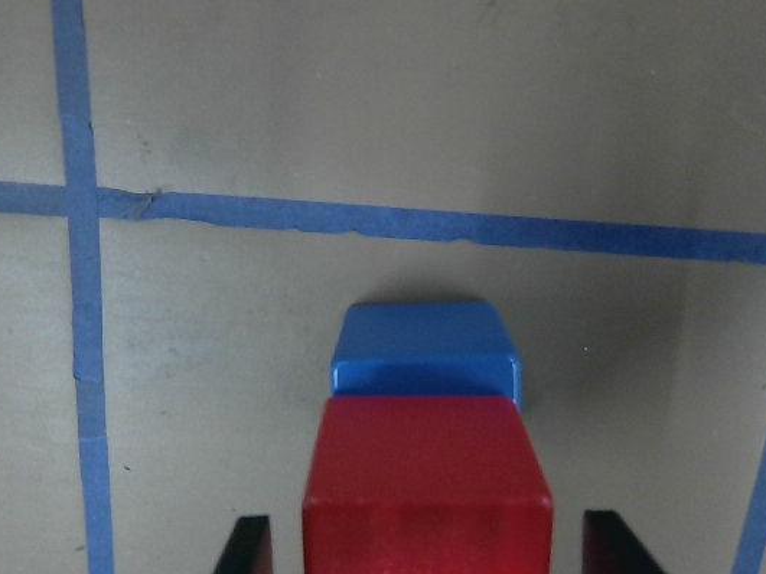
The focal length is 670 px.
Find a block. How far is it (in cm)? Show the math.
Position in the image: (427, 505)
Edge pixels: (303, 521), (551, 521)
Apparent span = 551 - 303 = 248 px
Real span ~ 5.1 cm
Depth = focal length * real span / apparent span = 670 * 5.1 / 248 = 13.8 cm
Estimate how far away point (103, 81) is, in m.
0.204
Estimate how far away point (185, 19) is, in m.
0.198
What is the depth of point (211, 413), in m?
0.234
